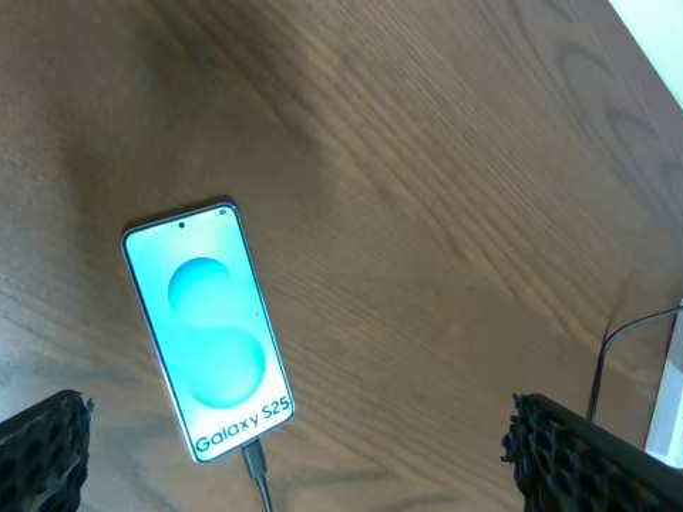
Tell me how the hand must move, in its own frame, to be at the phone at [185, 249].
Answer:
6.5 cm to the left, 4.2 cm down, 17.1 cm forward
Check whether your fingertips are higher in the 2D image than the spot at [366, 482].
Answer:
Yes
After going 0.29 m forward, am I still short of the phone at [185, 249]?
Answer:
No
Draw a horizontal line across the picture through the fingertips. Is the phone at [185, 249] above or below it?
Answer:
Above
